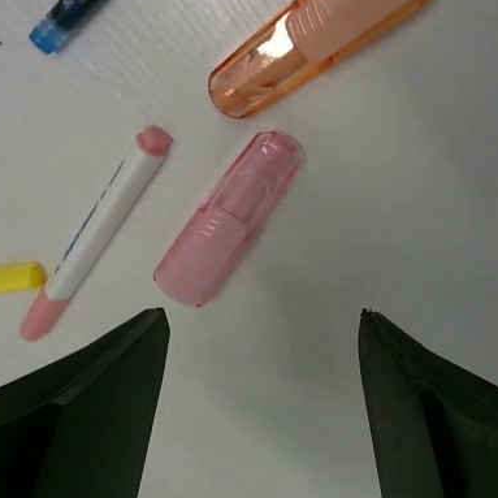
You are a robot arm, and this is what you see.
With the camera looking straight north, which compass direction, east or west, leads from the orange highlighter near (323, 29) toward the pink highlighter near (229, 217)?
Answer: West.
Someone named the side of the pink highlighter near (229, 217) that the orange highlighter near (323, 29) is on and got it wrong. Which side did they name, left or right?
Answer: Left.
